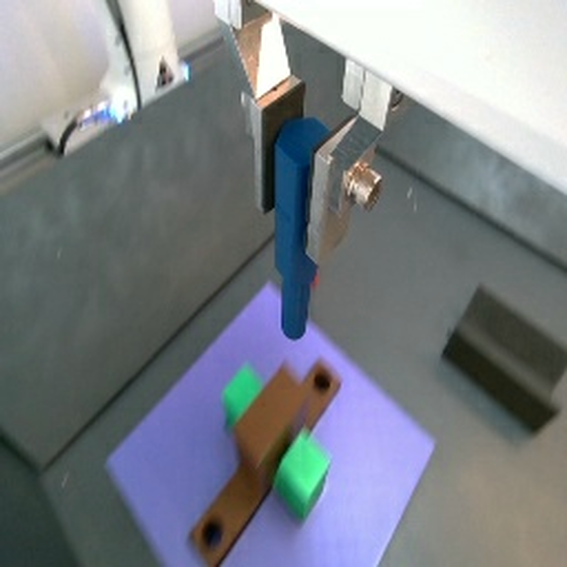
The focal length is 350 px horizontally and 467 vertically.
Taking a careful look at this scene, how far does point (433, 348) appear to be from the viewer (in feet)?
1.496

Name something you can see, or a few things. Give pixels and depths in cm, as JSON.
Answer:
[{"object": "fixture", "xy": [514, 355], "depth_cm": 44.1}, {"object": "purple board", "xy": [388, 455], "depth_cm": 33.7}]

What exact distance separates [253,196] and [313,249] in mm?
400

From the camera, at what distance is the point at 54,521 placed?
1.145ft

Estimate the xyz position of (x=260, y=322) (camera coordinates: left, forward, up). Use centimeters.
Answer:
(1.9, 41.1, -3.2)

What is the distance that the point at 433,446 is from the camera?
341 mm

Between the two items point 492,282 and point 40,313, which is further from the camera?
point 492,282

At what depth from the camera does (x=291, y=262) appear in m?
0.163

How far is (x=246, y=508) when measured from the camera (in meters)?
0.306

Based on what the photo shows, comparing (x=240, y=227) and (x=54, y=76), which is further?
(x=54, y=76)

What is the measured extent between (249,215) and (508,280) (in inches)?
15.49

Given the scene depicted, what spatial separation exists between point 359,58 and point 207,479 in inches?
12.45

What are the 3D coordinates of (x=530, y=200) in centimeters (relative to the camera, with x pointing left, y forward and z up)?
(-39.8, 53.8, 10.1)

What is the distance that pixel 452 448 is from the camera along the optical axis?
39.3 cm

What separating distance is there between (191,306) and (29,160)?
51.2 centimetres

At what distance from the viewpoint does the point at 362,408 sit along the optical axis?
0.360 meters

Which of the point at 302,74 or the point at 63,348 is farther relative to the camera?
the point at 302,74

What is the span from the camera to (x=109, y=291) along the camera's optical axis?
1.370ft
